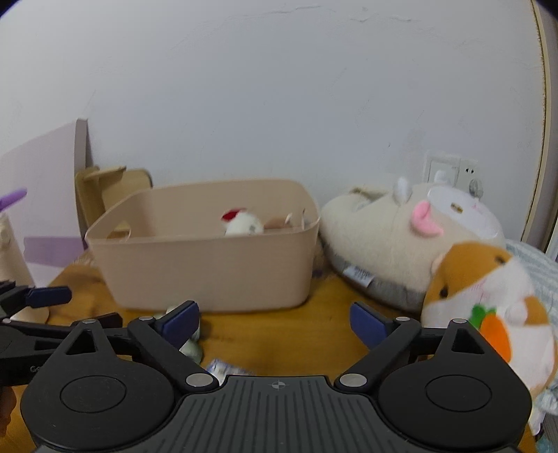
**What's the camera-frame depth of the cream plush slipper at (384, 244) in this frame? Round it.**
about 0.28 m

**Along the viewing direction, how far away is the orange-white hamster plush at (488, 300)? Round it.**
about 0.15 m

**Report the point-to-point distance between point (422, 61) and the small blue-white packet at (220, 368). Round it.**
about 0.62 m

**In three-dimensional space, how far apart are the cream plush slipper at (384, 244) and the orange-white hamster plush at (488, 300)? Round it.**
about 0.15 m

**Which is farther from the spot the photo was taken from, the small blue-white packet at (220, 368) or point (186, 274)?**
point (186, 274)

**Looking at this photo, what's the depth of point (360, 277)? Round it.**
about 0.31 m

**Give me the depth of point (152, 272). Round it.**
about 0.27 m

